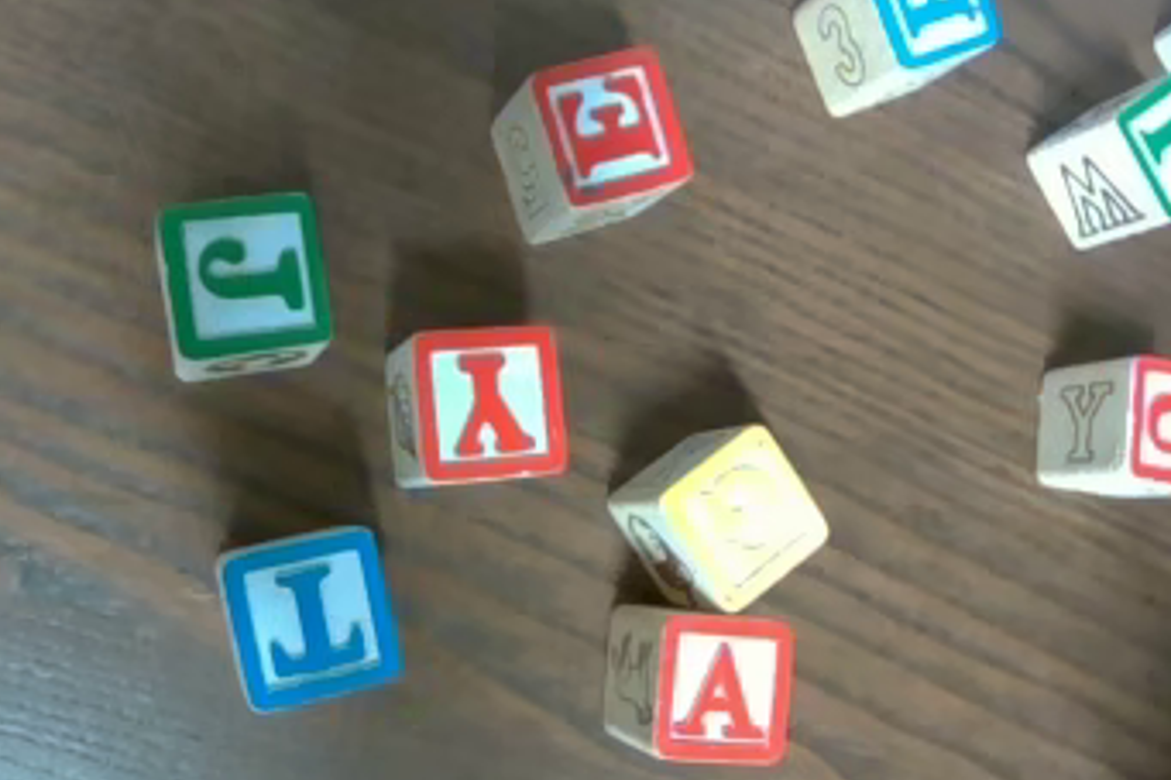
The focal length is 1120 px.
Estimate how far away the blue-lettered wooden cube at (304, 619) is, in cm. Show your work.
Physical size ≈ 3.1 cm
Opposite edges: (230, 636), (391, 600)
Size in the image = √((391 - 230)² + (636 - 600)²) = 165 px
Distance from the camera = focal length · physical size / size in the image = 1120 · 3.1 / 165 = 21.0 cm
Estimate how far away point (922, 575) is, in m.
0.281
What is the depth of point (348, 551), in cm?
21.6
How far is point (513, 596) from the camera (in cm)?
25.5
